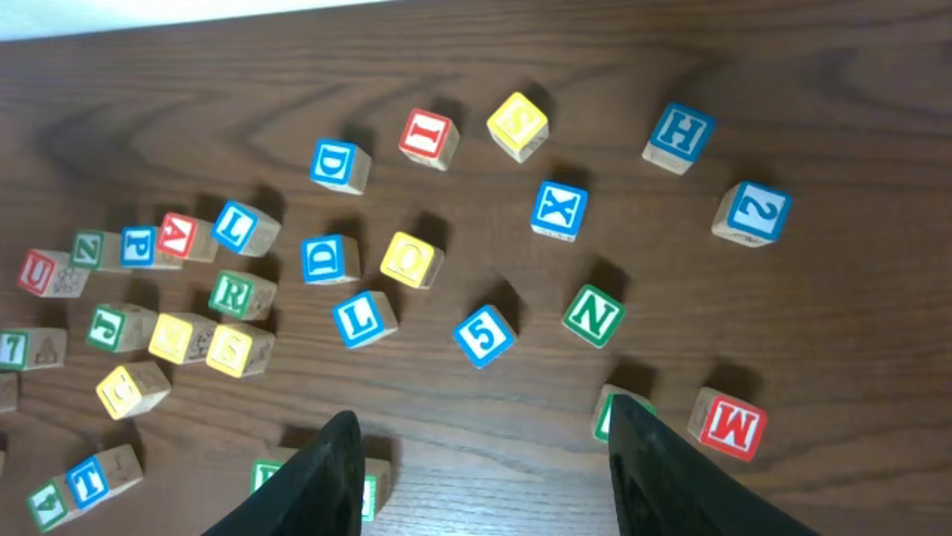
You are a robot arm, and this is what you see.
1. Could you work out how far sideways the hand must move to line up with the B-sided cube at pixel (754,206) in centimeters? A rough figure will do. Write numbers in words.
right seventeen centimetres
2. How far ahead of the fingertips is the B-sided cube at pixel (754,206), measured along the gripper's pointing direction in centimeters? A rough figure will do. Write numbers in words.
twenty centimetres
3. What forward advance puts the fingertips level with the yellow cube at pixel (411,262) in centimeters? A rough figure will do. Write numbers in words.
twenty-two centimetres
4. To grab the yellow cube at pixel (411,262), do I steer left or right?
left
